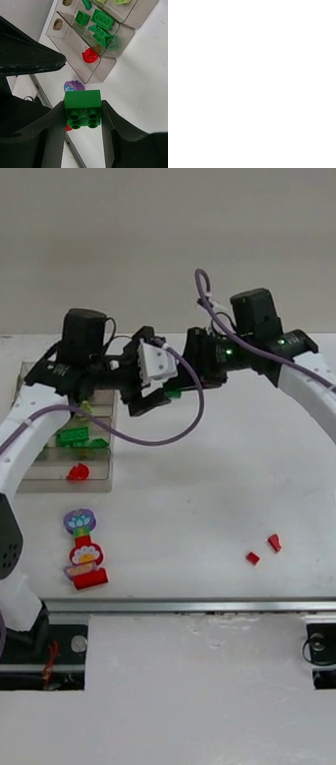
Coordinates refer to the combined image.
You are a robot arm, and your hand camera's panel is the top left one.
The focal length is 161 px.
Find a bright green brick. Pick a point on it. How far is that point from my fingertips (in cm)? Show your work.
Where the fingertips would meet: pixel (84, 104), depth ≈ 14.9 cm
Bright green brick: pixel (83, 108), depth ≈ 13.6 cm
Ahead = object depth - fingertip depth = 13.6 - 14.9 = -1.3 cm
Right of the fingertips ≈ -0.1 cm
Down from the fingertips ≈ 0.2 cm
Distance = sqrt(ahead^2 + right^2 + down^2) = sqrt((-1.3)^2 + (-0.1)^2 + 0.2^2) = 1.3 cm
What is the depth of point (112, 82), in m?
0.397
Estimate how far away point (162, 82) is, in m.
0.313
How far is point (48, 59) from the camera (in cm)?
11.2
